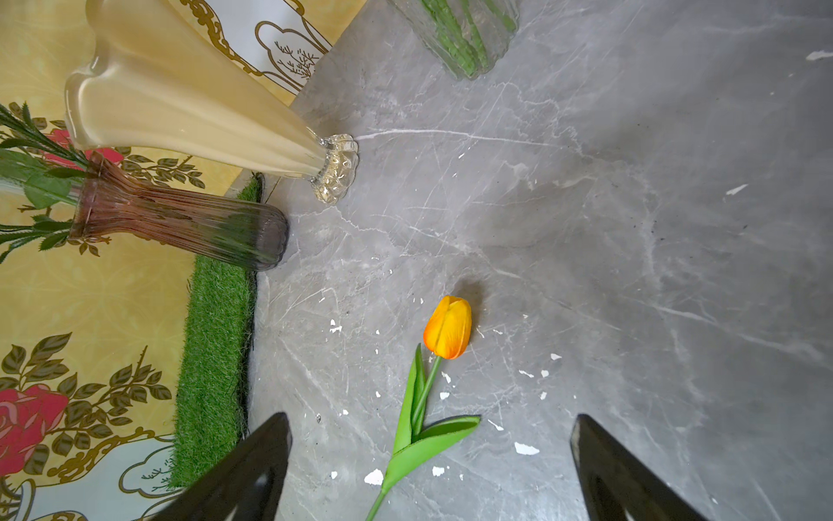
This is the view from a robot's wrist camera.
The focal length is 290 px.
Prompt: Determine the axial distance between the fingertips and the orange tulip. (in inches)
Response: 4.4 in

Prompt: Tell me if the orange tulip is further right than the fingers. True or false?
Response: True

